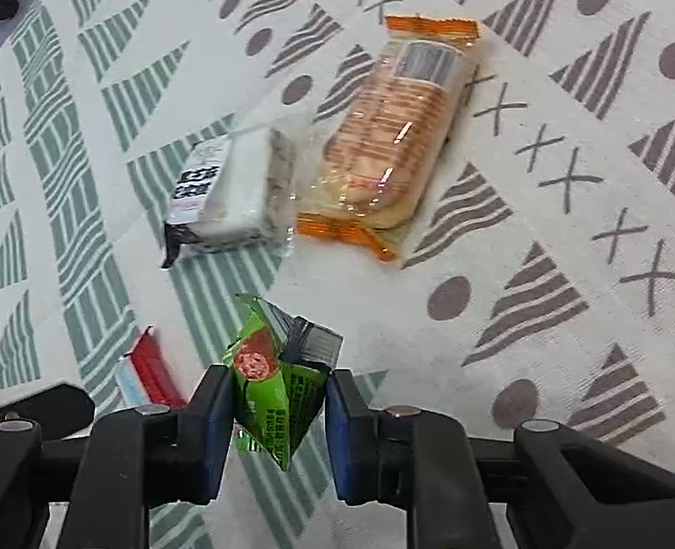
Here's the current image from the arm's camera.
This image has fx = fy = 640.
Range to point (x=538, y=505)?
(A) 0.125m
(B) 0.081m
B
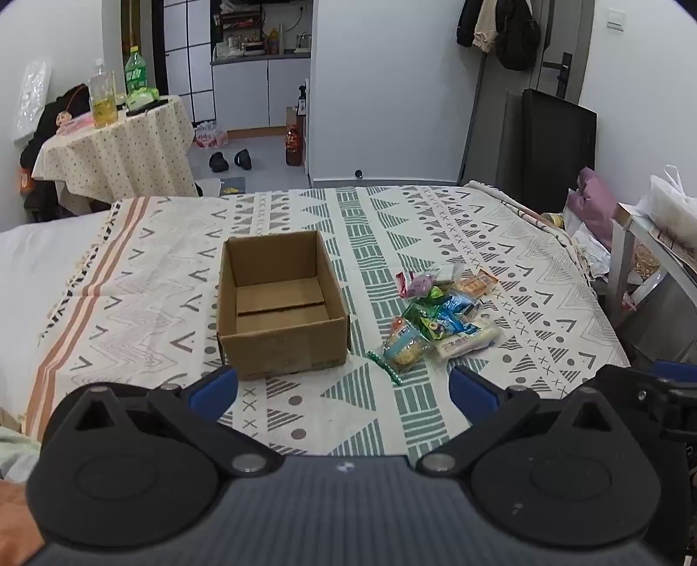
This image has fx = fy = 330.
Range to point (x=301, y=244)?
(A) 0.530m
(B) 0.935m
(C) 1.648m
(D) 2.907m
A
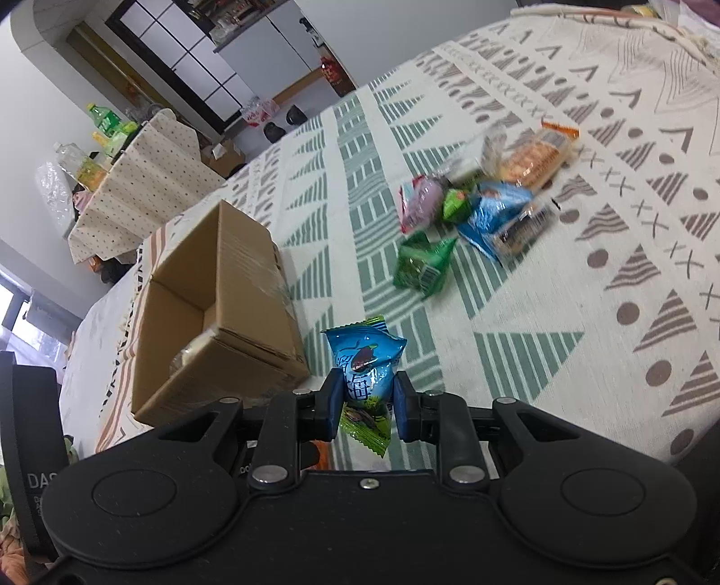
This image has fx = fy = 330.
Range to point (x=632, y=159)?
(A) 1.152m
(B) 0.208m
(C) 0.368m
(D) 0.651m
B
